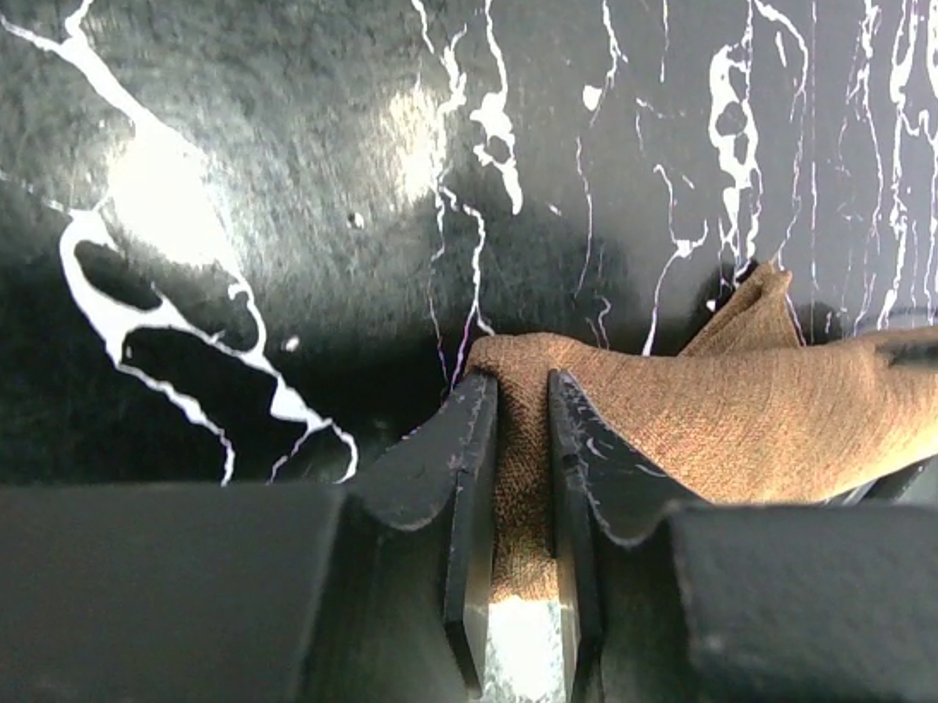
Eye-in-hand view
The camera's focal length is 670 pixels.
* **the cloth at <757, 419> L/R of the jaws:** right
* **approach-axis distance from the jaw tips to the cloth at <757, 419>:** 9 millimeters
